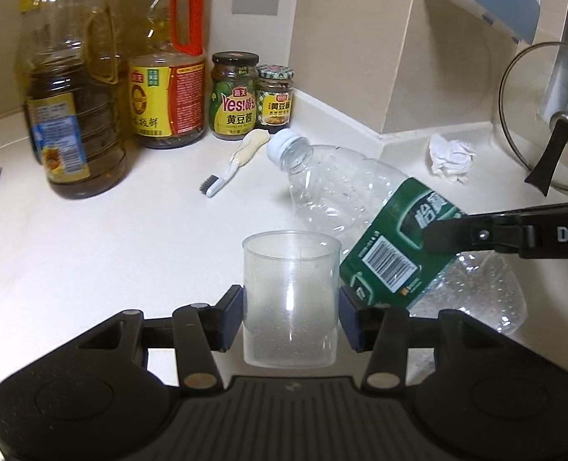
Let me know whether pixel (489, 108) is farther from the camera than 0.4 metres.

Yep

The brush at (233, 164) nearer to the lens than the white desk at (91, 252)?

Nope

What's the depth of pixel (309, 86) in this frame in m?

0.461

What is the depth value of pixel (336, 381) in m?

0.062

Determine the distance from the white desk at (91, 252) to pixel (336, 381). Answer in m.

0.274

